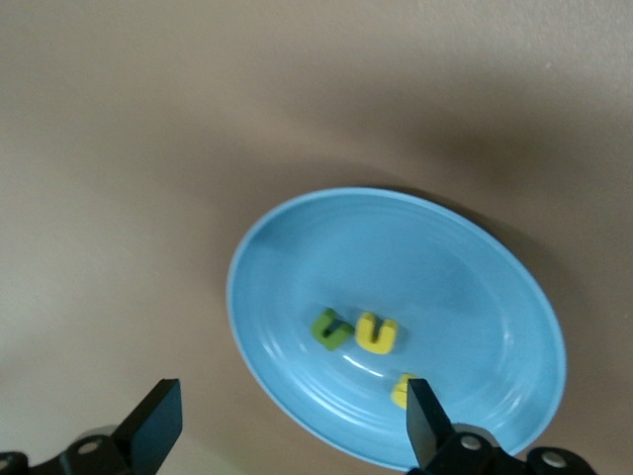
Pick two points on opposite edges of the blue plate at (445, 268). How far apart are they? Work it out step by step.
Real size: about 19.1 cm
Opposite edges: (244, 239), (549, 423)
Size in the image = sqrt((549 - 244)^2 + (423 - 239)^2) = 356 px
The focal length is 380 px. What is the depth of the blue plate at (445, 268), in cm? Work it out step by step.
Depth = focal length * real size / size in the image = 380 * 19.1 / 356 = 20.4 cm
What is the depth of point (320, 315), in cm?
24.6
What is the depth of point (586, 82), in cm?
15.3
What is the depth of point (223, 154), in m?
0.234
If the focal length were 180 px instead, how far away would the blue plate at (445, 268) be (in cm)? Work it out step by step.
Depth = focal length * real size / size in the image = 180 * 19.1 / 356 = 9.7 cm
